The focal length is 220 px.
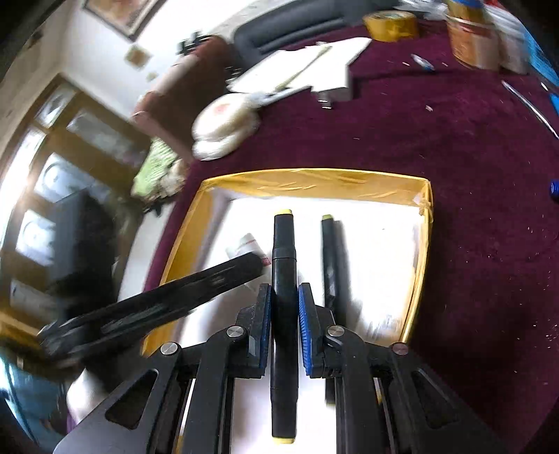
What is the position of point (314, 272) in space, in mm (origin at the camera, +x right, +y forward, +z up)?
(26, 163, -27)

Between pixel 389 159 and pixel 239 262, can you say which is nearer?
pixel 239 262

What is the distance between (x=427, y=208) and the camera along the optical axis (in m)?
0.100

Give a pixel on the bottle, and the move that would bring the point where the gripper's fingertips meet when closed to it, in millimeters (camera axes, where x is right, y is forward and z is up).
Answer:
(246, 244), offset (-35, 81, 29)

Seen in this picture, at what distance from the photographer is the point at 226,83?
3.909 ft

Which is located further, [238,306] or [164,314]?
[238,306]

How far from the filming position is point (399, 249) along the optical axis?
13.1 centimetres

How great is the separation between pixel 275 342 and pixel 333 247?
0.259 feet

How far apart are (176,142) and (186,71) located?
0.490 meters

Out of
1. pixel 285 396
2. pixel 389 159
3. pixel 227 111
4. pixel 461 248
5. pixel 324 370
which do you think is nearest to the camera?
pixel 324 370

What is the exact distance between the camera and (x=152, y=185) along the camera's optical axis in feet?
5.519

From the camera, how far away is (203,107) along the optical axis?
3.705ft

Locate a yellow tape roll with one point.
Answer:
(391, 21)

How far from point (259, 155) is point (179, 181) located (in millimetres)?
1496

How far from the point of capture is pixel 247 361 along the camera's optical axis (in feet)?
0.230

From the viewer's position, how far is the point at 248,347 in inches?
3.02

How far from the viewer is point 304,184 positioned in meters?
0.177

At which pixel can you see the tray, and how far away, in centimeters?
(314, 182), 16.8 centimeters

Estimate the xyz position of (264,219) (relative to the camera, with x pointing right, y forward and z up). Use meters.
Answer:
(-0.016, 0.212, 0.018)

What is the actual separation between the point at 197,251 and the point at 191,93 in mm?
1288
